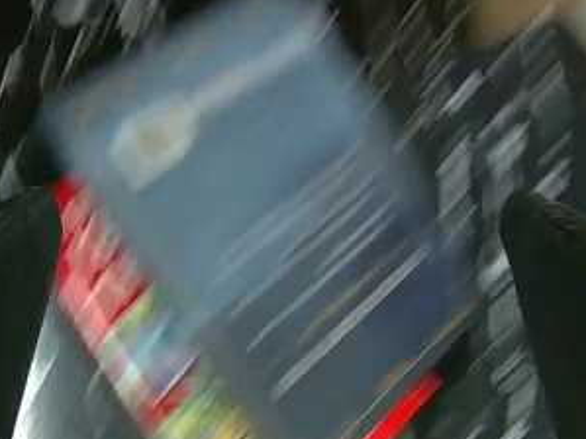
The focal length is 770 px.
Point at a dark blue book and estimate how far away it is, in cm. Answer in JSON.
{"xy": [236, 147], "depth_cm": 37.1}
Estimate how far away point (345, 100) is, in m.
0.412
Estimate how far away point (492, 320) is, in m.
0.473
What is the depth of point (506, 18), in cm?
49.6
